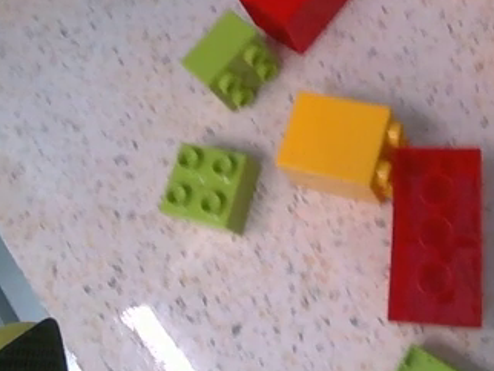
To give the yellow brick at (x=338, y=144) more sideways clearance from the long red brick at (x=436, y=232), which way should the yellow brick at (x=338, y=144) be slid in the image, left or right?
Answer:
left
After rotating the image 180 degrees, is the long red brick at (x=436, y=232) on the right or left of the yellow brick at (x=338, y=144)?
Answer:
left
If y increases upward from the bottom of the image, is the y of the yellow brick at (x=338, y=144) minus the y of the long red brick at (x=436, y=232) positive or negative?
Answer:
positive
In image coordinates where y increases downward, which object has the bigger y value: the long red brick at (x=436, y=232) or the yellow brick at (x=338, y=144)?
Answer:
the long red brick
